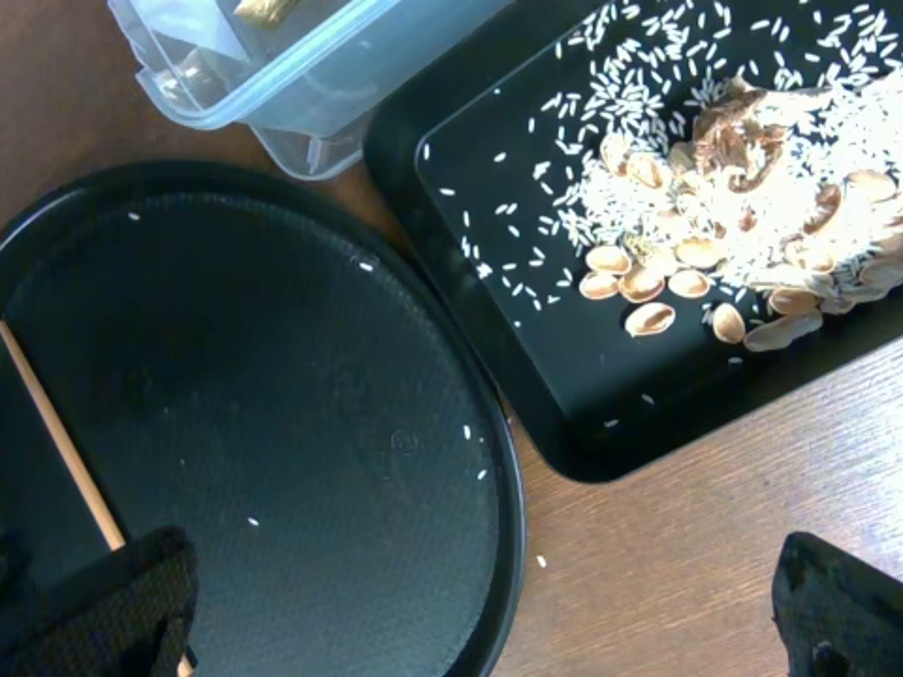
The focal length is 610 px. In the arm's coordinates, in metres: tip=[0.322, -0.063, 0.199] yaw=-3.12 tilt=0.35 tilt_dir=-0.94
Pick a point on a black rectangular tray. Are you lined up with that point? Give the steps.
Black rectangular tray: at (582, 377)
Where the gripper would land: (572, 351)
Gap right in the image ≈ 0.006 m
Gap up in the image ≈ -0.012 m
Image right, in the arm's axes = (cos(yaw), sin(yaw)) = (cos(-3.12), sin(-3.12)) = (-1.000, -0.022)
Image up, in the arm's axes = (-sin(yaw), cos(yaw)) = (0.022, -1.000)
Move = gap right × image right + gap up × image up = 0.006 × (-1.000, -0.022) + (-0.012) × (0.022, -1.000) = (-0.006, 0.012) m
New position = tip + move = (0.322, -0.063) + (-0.006, 0.012) = (0.316, -0.051) m
Distance to move = √((-0.006)² + 0.012²) = 0.013 m
Lined up (within 0.02 m)? 0.013 < 0.02, so yes
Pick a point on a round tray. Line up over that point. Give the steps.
Round tray: at (254, 365)
Where the gripper would land: (572, 351)
Gap right in the image ≈ -0.169 m
Gap up in the image ≈ -0.015 m
Image right, in the arm's axes = (cos(yaw), sin(yaw)) = (cos(-3.12), sin(-3.12)) = (-1.000, -0.022)
Image up, in the arm's axes = (-sin(yaw), cos(yaw)) = (0.022, -1.000)
Move = gap right × image right + gap up × image up = -0.169 × (-1.000, -0.022) + (-0.015) × (0.022, -1.000) = (0.169, 0.019) m
New position = tip + move = (0.322, -0.063) + (0.169, 0.019) = (0.491, -0.044) m
Distance to move = √(0.169² + 0.019²) = 0.170 m
Already lined up (within 0.02 m)? 0.170 ≥ 0.02, so no
